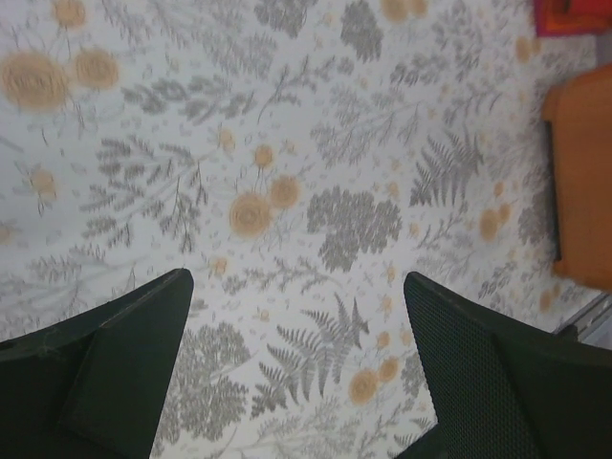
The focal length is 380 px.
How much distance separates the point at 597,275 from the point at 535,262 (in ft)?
0.280

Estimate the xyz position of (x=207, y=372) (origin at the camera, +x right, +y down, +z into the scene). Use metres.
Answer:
(-0.080, 0.121, 0.325)

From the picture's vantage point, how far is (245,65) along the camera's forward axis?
1.064 feet

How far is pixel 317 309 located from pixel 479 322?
0.977ft

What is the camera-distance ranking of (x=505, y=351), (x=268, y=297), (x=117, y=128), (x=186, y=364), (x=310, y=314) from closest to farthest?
1. (x=505, y=351)
2. (x=117, y=128)
3. (x=186, y=364)
4. (x=268, y=297)
5. (x=310, y=314)

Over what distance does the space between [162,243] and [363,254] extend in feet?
0.695

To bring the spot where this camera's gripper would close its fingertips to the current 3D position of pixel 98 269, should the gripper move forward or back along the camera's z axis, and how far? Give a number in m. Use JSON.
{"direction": "forward", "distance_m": 0.126}

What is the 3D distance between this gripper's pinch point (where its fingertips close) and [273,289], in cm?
20.9

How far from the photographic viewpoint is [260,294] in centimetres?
34.7

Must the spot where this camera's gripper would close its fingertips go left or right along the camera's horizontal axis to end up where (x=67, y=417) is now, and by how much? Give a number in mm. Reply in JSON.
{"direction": "left", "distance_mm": 43}

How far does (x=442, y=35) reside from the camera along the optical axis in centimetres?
45.3

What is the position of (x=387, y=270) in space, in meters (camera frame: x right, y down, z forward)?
(0.102, 0.043, 0.430)

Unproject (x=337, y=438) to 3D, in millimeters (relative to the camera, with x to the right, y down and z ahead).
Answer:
(42, 225, 408)

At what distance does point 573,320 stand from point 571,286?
69 mm

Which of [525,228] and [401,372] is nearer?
[401,372]

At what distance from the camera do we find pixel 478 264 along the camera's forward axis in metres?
0.521

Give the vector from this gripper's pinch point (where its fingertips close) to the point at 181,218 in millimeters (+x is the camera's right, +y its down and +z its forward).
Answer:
(-94, -30, 156)

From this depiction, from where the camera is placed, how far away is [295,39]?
13.69 inches

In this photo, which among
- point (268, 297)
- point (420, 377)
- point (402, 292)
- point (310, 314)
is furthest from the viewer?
point (420, 377)

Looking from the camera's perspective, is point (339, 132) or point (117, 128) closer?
point (117, 128)

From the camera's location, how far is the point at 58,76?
0.255 m

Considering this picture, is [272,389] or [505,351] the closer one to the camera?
[505,351]

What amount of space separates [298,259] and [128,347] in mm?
274

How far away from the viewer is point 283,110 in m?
0.347

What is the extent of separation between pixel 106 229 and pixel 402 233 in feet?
1.014

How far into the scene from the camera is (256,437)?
0.355 meters

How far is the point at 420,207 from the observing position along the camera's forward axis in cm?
45.1
